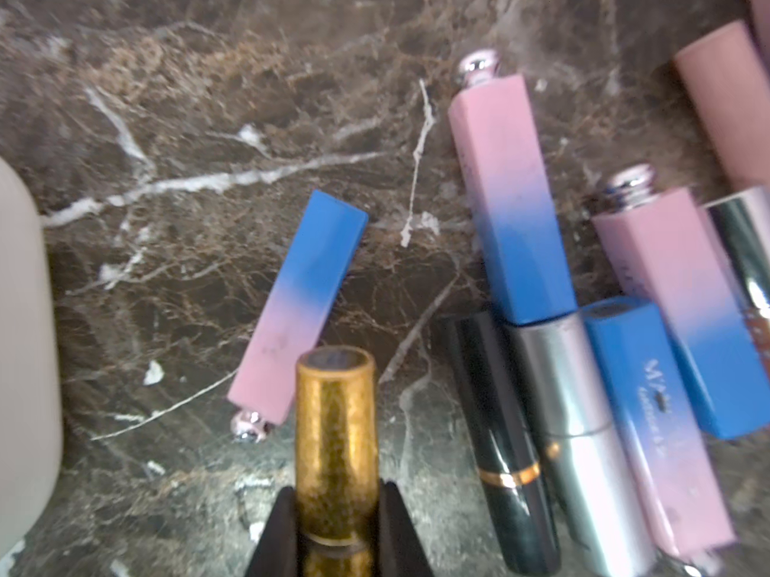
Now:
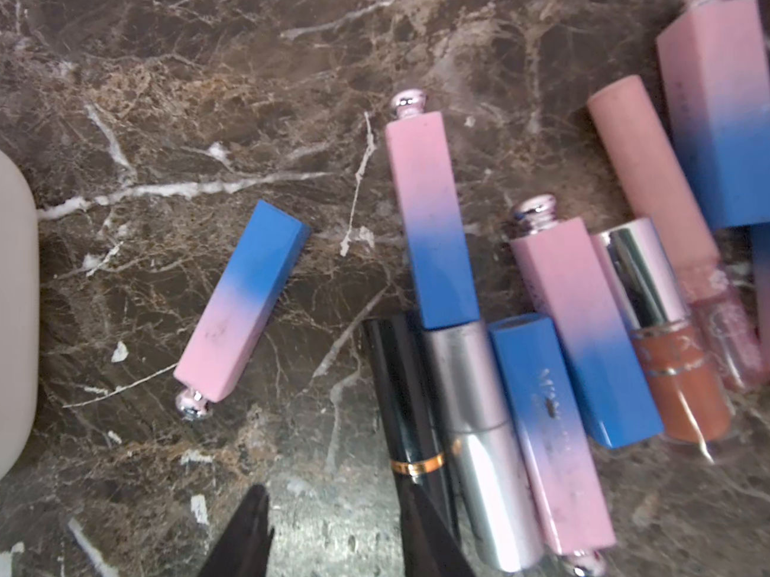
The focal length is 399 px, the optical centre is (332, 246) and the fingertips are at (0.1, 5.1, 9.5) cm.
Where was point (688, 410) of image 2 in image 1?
out of view
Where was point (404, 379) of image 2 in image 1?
[492, 381]
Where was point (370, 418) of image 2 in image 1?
[446, 423]
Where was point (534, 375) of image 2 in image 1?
[641, 367]
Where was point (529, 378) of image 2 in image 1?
[634, 371]
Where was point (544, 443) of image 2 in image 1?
[654, 440]
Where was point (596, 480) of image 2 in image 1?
[711, 475]
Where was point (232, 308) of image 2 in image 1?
[291, 317]
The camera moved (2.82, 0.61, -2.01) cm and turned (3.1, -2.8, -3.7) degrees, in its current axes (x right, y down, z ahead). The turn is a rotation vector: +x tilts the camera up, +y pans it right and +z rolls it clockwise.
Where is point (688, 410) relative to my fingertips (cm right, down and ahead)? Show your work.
In image 1: out of view, so can't triangulate
Depth by eye ≈ 12.7 cm
Right of the camera ≈ 11.4 cm
Down from the camera ≈ 4.9 cm
Offset = (right, down, depth) - fingertips = (11.4, 4.9, 12.7) - (0.1, 5.1, 9.5) = (11.3, -0.2, 3.2) cm
Between the fingers? no
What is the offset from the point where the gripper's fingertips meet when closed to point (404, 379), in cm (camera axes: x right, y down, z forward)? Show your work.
In image 1: (492, 381)
Lens distortion: small
Without the rotation = (492, 381) rotated by (-3.1, 2.8, 3.7) degrees = (509, 420)
Parallax in x = 509 - 404 = 105 px
Pixels from centre = 509 - 332 = 177 px
Depth = (focal length * move right - pixels from centre * move ahead) / parallax = (399 * 2.82 - 177 * (-2.01)) / 105 = (1125.18 - (-355.77)) / 105 = 1480.95 / 105 = 14.1 cm
Right of the camera ≈ 2.6 cm
Down from the camera ≈ 4.4 cm
Offset = (right, down, depth) - fingertips = (2.6, 4.4, 14.1) - (0.1, 5.1, 9.5) = (2.5, -0.7, 4.6) cm
Between the fingers? no
